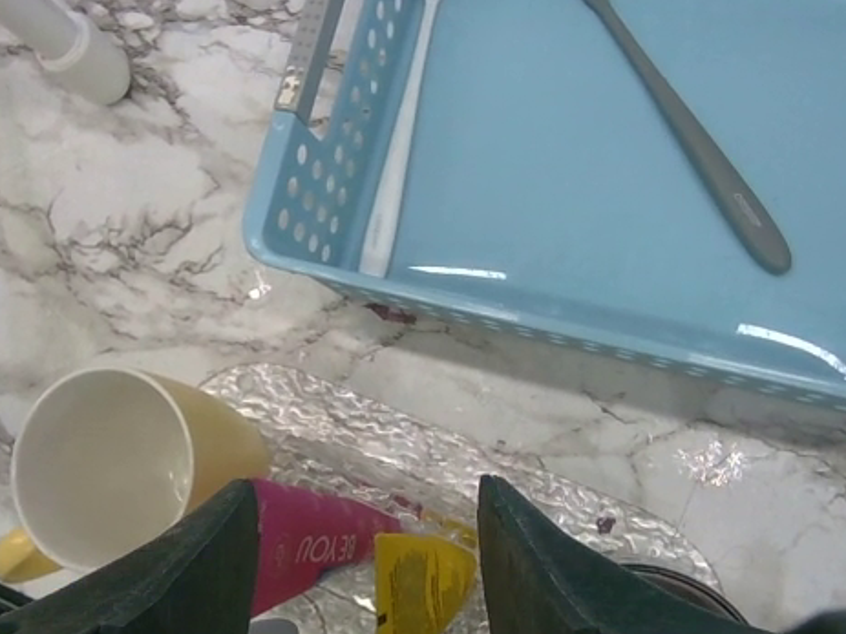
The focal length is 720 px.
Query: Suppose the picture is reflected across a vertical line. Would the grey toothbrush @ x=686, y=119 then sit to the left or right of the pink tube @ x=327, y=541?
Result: left
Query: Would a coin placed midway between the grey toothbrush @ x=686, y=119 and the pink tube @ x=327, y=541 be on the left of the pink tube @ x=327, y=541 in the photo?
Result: no
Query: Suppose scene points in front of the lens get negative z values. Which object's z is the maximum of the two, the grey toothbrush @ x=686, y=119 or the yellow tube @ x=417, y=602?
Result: the yellow tube
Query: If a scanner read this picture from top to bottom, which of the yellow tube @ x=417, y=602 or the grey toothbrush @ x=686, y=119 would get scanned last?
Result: the yellow tube
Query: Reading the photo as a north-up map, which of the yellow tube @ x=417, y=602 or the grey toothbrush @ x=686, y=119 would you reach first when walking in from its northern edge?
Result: the grey toothbrush
